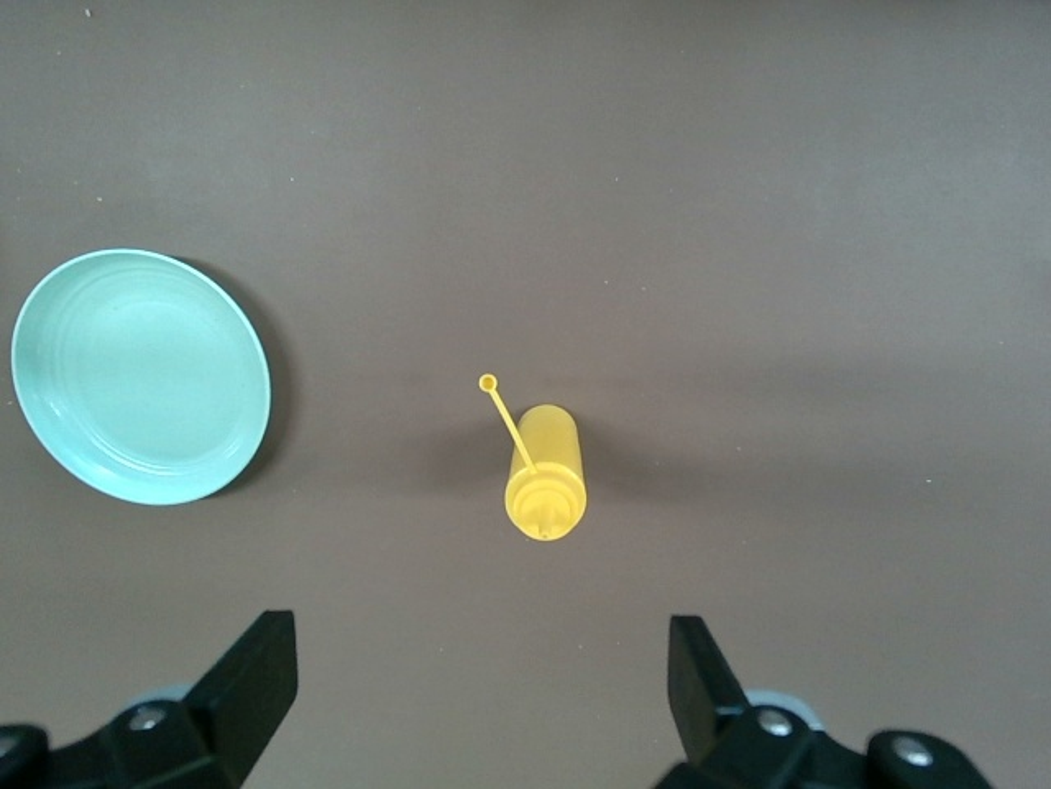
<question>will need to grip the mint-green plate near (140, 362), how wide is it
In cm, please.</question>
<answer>About 19.7 cm</answer>
